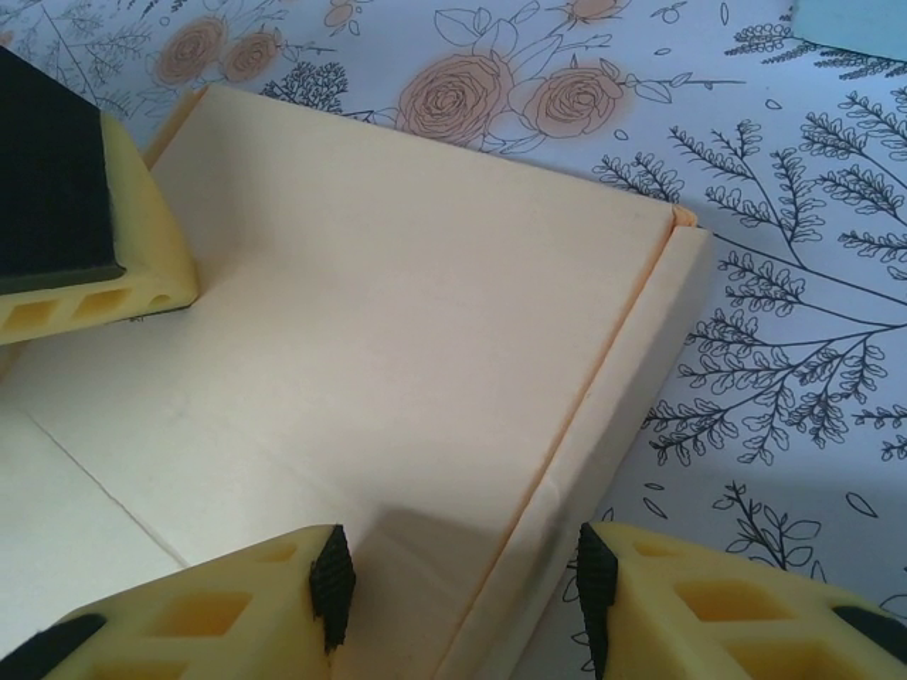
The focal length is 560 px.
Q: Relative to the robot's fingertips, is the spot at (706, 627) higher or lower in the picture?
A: lower
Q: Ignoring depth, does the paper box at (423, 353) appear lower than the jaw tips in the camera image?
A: no
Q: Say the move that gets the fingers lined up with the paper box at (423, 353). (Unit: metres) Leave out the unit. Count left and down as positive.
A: [0.008, -0.024]
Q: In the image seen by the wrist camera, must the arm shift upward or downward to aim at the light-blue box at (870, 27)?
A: up
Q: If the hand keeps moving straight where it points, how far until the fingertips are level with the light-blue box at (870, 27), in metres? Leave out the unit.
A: 0.078
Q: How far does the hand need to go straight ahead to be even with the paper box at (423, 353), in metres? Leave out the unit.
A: 0.027
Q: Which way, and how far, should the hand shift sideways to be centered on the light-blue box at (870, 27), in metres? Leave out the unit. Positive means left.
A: -0.097
